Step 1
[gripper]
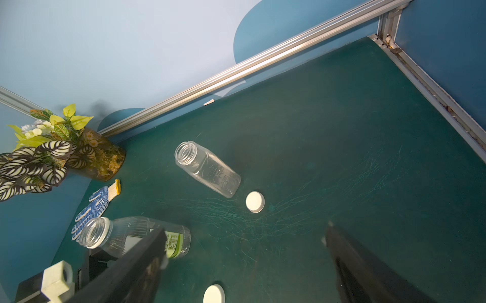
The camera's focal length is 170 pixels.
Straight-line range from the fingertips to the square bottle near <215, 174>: 9.8 in.
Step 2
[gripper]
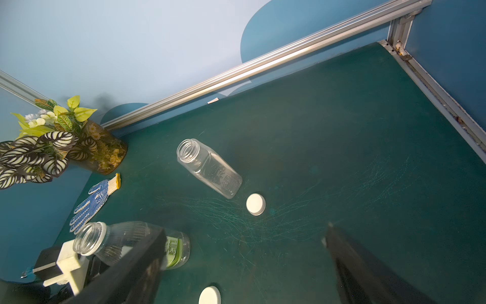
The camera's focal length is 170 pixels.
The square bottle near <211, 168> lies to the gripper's left.
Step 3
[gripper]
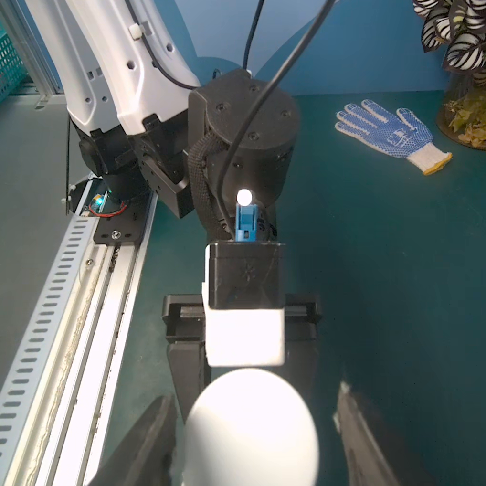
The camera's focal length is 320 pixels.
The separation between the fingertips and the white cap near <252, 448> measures 0.5 in.
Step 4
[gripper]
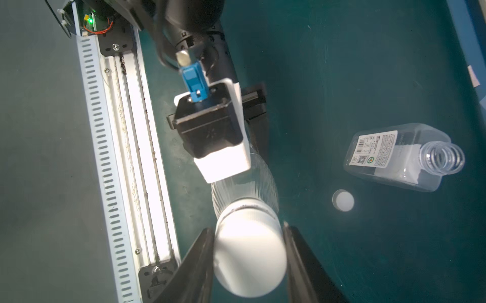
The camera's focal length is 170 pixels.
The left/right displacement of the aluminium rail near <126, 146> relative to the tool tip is 10.0 in left.
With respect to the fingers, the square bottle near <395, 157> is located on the right.
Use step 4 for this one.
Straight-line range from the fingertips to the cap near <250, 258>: 0.4 in.
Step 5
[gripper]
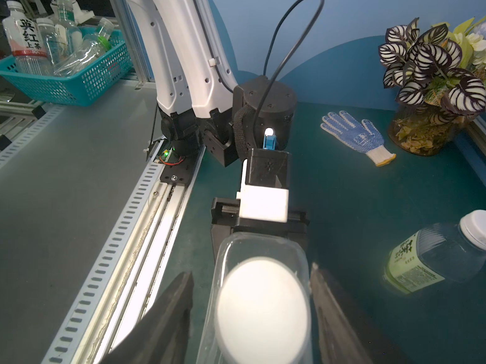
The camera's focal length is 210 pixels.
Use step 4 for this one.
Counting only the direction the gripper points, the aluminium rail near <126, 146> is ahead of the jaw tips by 9.8 in.
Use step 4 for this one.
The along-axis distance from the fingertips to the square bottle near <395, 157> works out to 6.1 in.
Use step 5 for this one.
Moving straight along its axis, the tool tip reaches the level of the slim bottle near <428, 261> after 5.6 in.
